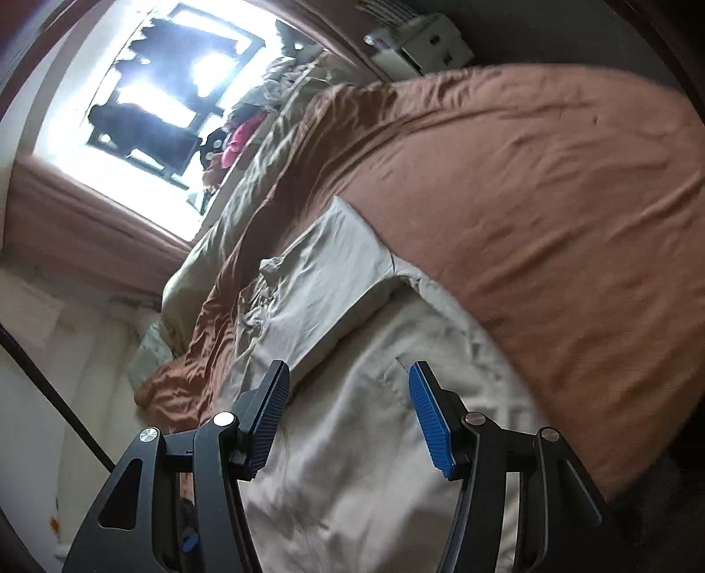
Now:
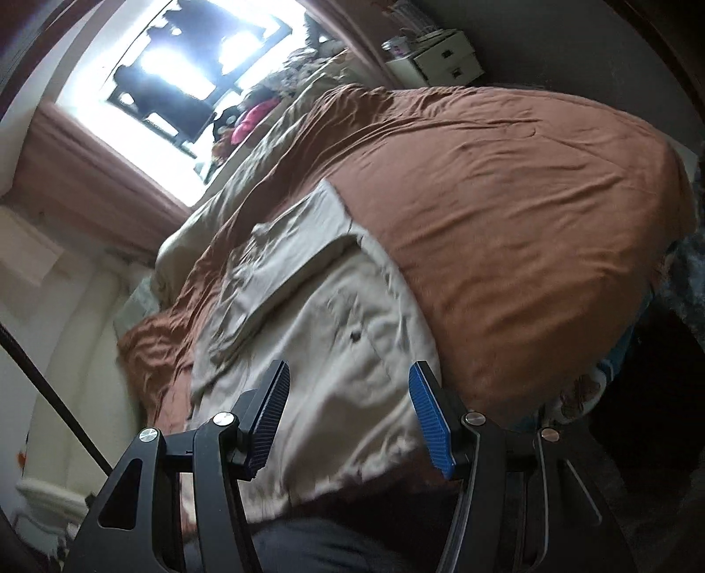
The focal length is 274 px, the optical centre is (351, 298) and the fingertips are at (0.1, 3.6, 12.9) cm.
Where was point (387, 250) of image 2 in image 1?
[456, 296]
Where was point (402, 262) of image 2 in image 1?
[483, 315]
